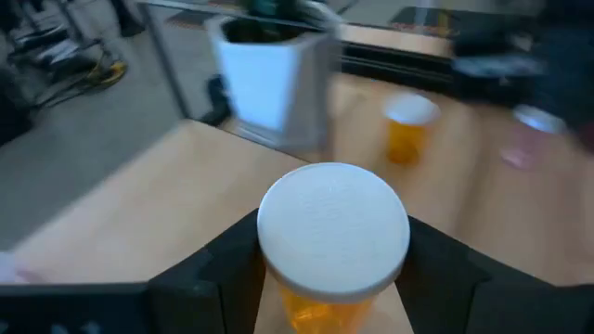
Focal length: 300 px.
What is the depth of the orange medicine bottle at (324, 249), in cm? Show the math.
True span ≈ 4.3 cm
Opposite edges: (270, 272), (407, 217)
Apparent span = √((407 − 270)² + (272 − 217)²) = 148 px
Depth = focal length × true span ÷ apparent span = 300 × 4.3 ÷ 148 = 8.7 cm
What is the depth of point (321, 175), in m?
0.100
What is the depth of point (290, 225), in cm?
8.8
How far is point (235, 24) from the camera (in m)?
0.324
